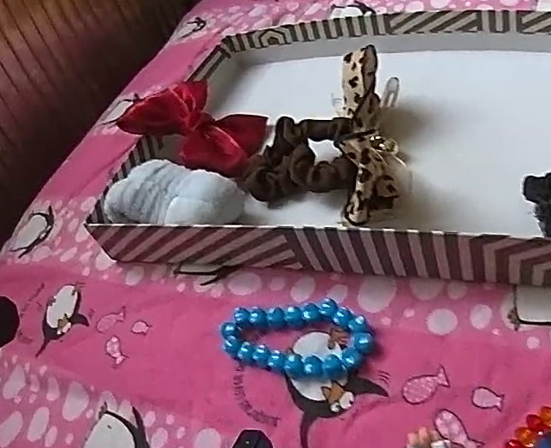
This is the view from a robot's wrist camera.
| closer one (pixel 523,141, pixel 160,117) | Pixel 523,141 |
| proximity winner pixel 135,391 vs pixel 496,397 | Pixel 496,397 |
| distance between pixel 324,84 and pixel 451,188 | 0.160 m |
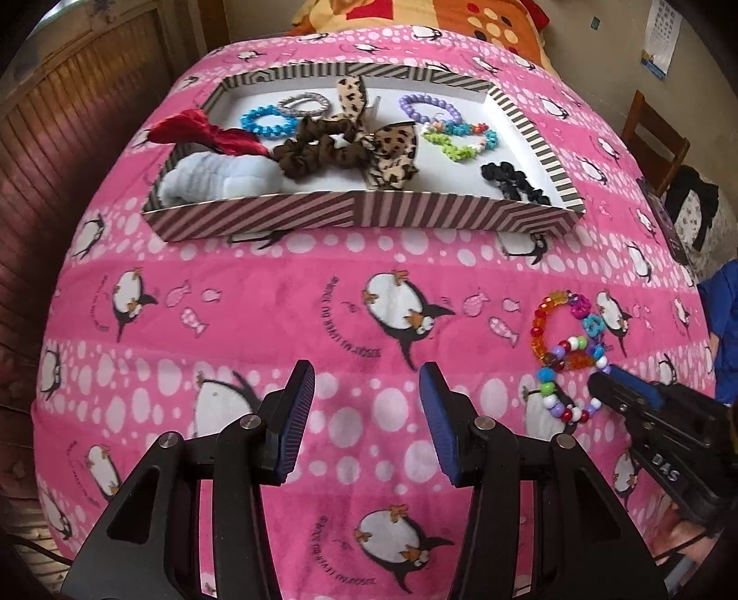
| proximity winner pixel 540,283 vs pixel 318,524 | Pixel 318,524 |
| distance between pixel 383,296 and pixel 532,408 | 0.117 m |
